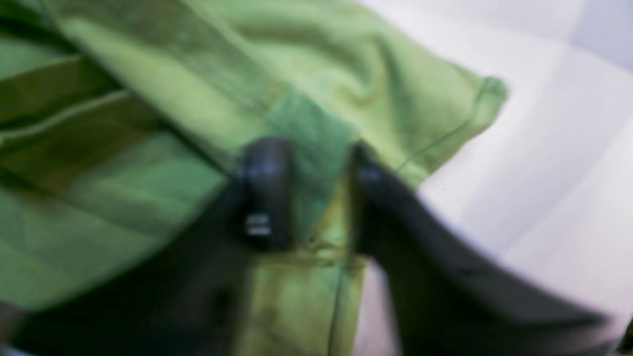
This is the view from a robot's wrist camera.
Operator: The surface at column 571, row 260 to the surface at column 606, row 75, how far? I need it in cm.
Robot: 17.5 centimetres.
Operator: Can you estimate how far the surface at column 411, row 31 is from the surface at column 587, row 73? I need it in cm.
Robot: 16.7 centimetres.
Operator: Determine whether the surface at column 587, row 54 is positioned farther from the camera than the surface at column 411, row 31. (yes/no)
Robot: Yes.
